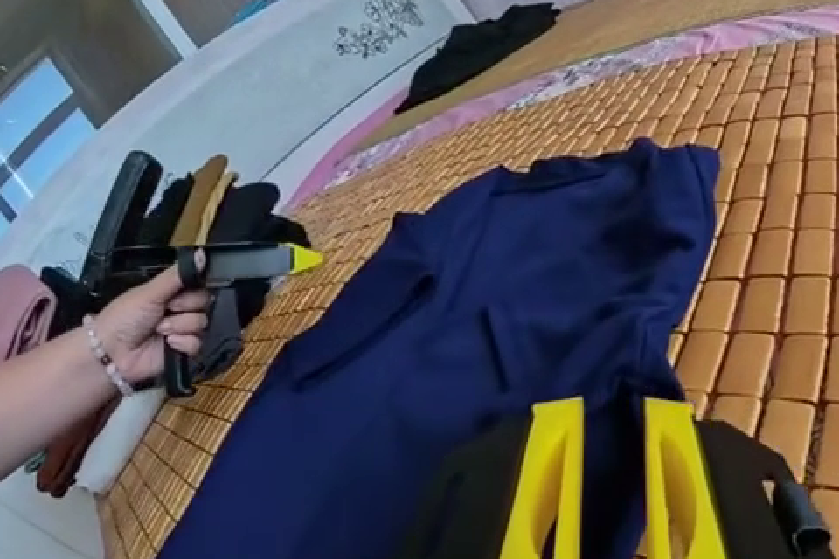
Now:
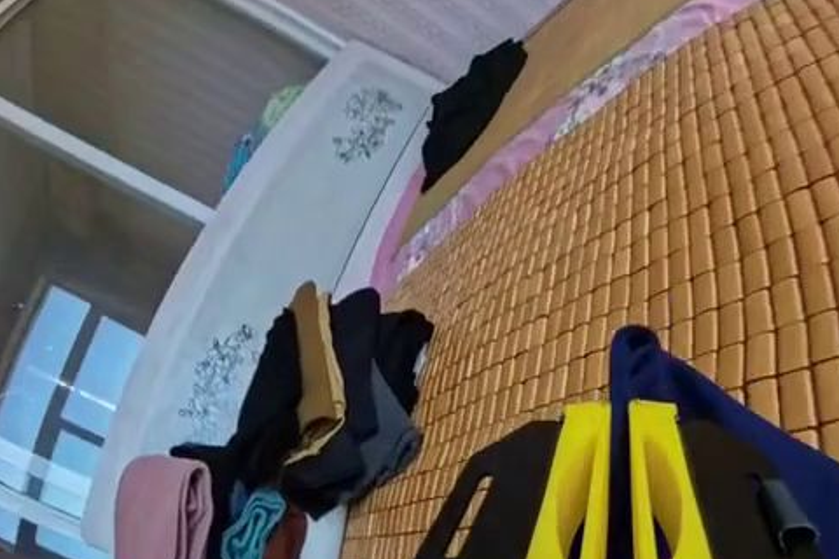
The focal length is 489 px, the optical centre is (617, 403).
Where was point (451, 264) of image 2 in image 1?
[361, 192]
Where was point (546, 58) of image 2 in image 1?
[563, 32]
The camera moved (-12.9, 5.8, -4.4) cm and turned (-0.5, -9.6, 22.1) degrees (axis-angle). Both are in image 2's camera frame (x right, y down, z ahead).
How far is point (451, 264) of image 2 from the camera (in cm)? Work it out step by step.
In image 1: (361, 192)
Lens distortion: too large to triangulate
Depth by eye ≈ 92.9 cm
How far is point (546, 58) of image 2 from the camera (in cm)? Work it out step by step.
In image 1: (563, 32)
Lens distortion: too large to triangulate
Depth by eye ≈ 116.4 cm
